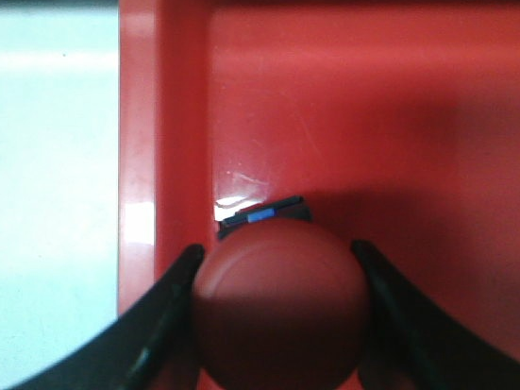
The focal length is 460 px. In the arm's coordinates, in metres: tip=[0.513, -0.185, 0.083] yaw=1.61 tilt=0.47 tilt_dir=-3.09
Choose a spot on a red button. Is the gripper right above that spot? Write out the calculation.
Red button: pixel (279, 305)
Spot straight below the gripper: (288, 280)
Offset right in the image: about -0.001 m
Offset up in the image: about -0.001 m
Image right, in the arm's axes = (cos(yaw), sin(yaw)) = (cos(1.61), sin(1.61)) = (-0.039, 0.999)
Image up, in the arm's axes = (-sin(yaw), cos(yaw)) = (-0.999, -0.039)
Move = offset right * image right + offset up * image up = -0.001 * (-0.039, 0.999) + (-0.001) * (-0.999, -0.039) = (0.001, -0.001) m
New position = tip + move = (0.513, -0.185) + (0.001, -0.001) = (0.514, -0.186) m
Distance to move = sqrt(0.001^2 + (-0.001)^2) = 0.001 m
Lined up (within 0.02 m)? 0.001 < 0.02, so yes
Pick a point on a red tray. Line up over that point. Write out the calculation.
Red tray: pixel (402, 107)
Spot straight below the gripper: (288, 280)
Offset right in the image: about 0.045 m
Offset up in the image: about 0.053 m
Image right, in the arm's axes = (cos(yaw), sin(yaw)) = (cos(1.61), sin(1.61)) = (-0.039, 0.999)
Image up, in the arm's axes = (-sin(yaw), cos(yaw)) = (-0.999, -0.039)
Move = offset right * image right + offset up * image up = 0.045 * (-0.039, 0.999) + 0.053 * (-0.999, -0.039) = (-0.055, 0.043) m
New position = tip + move = (0.513, -0.185) + (-0.055, 0.043) = (0.458, -0.142) m
Distance to move = sqrt((-0.055)^2 + 0.043^2) = 0.070 m
Lined up already (within 0.02 m)? 0.070 >= 0.02, so no
